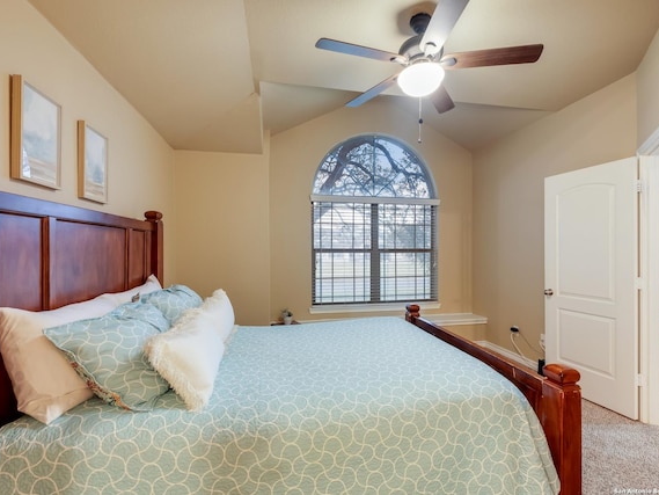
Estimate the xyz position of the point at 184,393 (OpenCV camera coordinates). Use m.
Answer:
(-0.51, 0.51, 1.16)

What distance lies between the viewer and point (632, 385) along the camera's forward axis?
7.32 feet

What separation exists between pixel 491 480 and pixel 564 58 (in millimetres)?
2766

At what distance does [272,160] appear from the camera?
150 inches

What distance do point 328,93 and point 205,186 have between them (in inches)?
60.9

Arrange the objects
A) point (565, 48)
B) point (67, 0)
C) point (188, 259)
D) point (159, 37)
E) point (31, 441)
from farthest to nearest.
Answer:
point (188, 259) → point (565, 48) → point (159, 37) → point (67, 0) → point (31, 441)

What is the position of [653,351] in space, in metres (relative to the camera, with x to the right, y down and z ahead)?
(2.29, 0.73, 2.18)

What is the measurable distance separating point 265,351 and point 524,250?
292 cm

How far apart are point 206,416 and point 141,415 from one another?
8.6 inches

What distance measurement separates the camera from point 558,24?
2028mm

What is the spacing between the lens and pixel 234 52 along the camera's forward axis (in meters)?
2.18

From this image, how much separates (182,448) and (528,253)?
3.44 metres

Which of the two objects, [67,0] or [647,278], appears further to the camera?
[647,278]

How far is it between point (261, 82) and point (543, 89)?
2363 mm

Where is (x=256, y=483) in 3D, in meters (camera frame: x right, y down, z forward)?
(-0.24, 0.78, 1.08)

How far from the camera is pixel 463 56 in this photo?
1695 millimetres

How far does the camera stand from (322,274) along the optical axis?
4011 millimetres

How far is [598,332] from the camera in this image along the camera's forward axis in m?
2.46

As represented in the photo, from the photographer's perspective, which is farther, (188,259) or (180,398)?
(188,259)

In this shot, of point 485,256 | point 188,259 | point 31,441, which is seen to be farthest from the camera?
point 485,256

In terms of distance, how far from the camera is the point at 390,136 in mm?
4075

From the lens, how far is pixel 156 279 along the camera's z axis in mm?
2366
